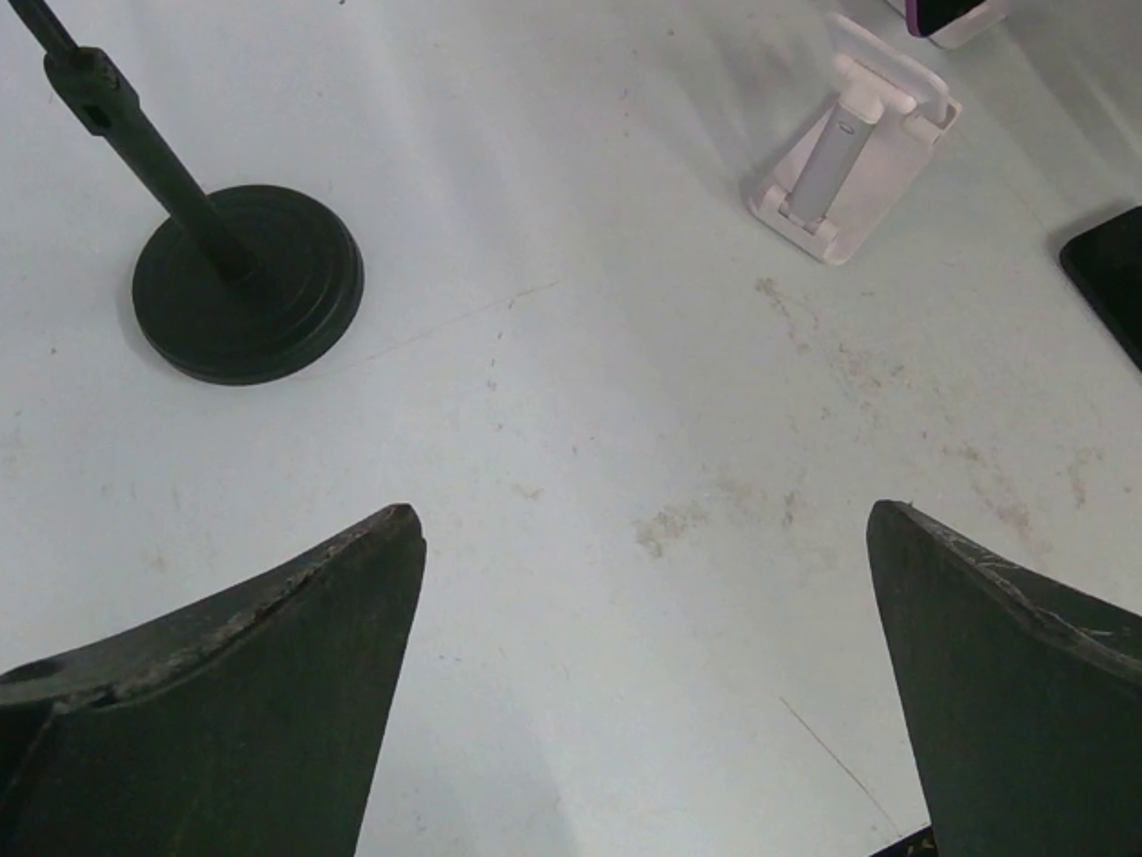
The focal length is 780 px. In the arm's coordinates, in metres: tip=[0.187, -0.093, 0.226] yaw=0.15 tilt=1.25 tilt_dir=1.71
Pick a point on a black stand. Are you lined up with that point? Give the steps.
Black stand: at (246, 284)
Spot straight below the gripper: (623, 636)
Offset right in the image ~ -0.193 m
Offset up in the image ~ 0.169 m
Image right, in the arm's axes = (cos(yaw), sin(yaw)) = (cos(0.15), sin(0.15)) = (0.989, 0.149)
Image up, in the arm's axes = (-sin(yaw), cos(yaw)) = (-0.149, 0.989)
Move = offset right * image right + offset up * image up = -0.193 * (0.989, 0.149) + 0.169 * (-0.149, 0.989) = (-0.216, 0.138) m
Target = tip + move = (0.187, -0.093) + (-0.216, 0.138) = (-0.029, 0.045) m
Distance to move = sqrt((-0.216)**2 + 0.138**2) = 0.256 m
Lined up (within 0.02 m)? 0.256 >= 0.02, so no
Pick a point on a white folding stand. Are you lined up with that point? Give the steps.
White folding stand: at (839, 180)
Spot straight below the gripper: (623, 636)
Offset right in the image ~ 0.106 m
Offset up in the image ~ 0.220 m
Image right, in the arm's axes = (cos(yaw), sin(yaw)) = (cos(0.15), sin(0.15)) = (0.989, 0.149)
Image up, in the arm's axes = (-sin(yaw), cos(yaw)) = (-0.149, 0.989)
Move = offset right * image right + offset up * image up = 0.106 * (0.989, 0.149) + 0.220 * (-0.149, 0.989) = (0.072, 0.233) m
Target = tip + move = (0.187, -0.093) + (0.072, 0.233) = (0.259, 0.140) m
Distance to move = sqrt(0.072**2 + 0.233**2) = 0.244 m
Lined up (within 0.02 m)? 0.244 >= 0.02, so no
